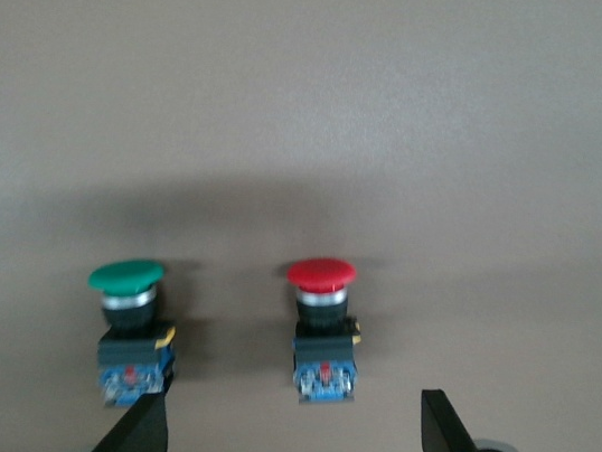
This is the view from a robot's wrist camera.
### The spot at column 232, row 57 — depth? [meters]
0.24 m

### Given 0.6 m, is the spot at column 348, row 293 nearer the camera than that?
Yep

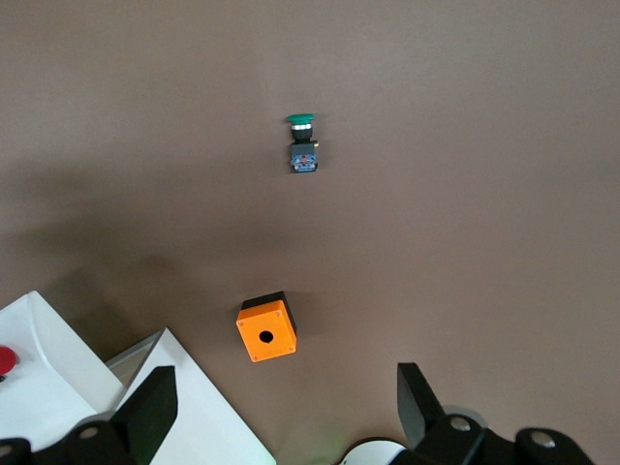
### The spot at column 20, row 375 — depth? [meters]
0.48 m

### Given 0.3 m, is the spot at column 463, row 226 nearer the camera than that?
Nope

